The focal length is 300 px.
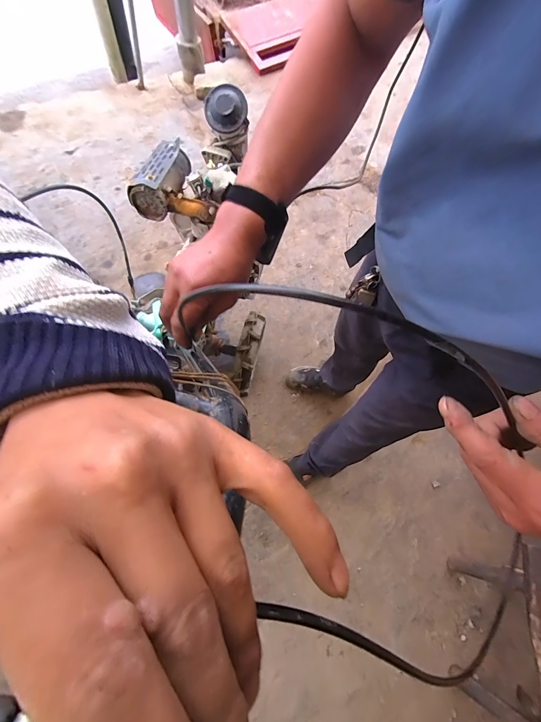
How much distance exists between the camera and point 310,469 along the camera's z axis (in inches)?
43.72

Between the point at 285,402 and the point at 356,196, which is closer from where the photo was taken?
the point at 285,402

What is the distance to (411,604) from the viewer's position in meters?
1.099

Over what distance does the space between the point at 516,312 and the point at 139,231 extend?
1759 millimetres

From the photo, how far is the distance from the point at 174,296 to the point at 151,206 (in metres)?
0.582

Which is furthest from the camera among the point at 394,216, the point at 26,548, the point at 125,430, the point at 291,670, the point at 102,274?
the point at 102,274

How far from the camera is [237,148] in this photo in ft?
2.730

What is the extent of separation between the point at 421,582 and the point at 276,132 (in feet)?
4.588

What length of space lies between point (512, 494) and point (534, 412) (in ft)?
0.192

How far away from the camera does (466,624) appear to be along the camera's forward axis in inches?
41.57

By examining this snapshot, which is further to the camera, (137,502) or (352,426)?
(352,426)

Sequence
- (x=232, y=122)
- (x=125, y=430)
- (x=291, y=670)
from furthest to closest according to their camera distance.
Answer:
1. (x=291, y=670)
2. (x=232, y=122)
3. (x=125, y=430)

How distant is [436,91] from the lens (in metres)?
0.180

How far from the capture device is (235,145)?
0.823 meters

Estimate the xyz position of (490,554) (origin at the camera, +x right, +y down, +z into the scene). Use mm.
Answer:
(824, 725, 1116)

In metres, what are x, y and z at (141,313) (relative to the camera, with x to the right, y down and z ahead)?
(-0.282, -0.103, 0.650)

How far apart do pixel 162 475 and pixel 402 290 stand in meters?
0.315

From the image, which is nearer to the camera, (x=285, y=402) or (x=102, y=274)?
(x=285, y=402)

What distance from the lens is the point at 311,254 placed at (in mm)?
1612

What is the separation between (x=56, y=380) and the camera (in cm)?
10.8

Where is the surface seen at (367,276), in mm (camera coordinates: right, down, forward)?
(186, -162, 569)

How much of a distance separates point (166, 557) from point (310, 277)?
4.802 feet

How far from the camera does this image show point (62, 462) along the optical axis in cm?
7.5
